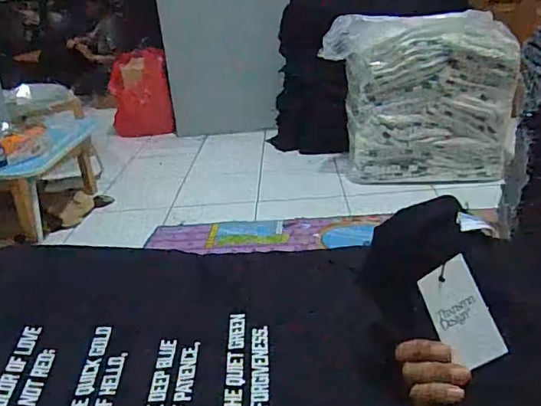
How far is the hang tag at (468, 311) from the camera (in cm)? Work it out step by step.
Opposite edges: (436, 268), (484, 365)
Actual size ≈ 8.2 cm
Apparent size = sqrt((484 - 436)^2 + (365 - 268)^2) = 108 px
Focal length ≈ 510 px
Depth = focal length * actual size / apparent size = 510 * 8.2 / 108 = 38.7 cm
